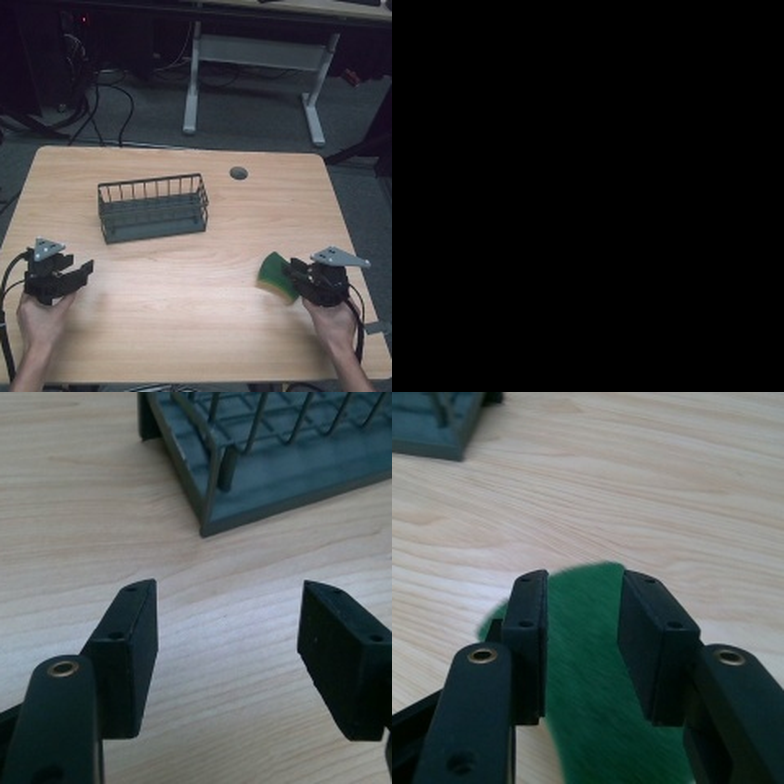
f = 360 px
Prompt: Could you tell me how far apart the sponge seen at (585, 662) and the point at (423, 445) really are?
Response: My estimate is 21.8 centimetres.

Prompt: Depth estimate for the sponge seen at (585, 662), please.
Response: Approximately 14.1 centimetres.

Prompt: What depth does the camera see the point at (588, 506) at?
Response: Roughly 23.4 centimetres.

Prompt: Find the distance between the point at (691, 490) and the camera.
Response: 24.5 centimetres or so.

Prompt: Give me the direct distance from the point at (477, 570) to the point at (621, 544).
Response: Roughly 8.6 centimetres.

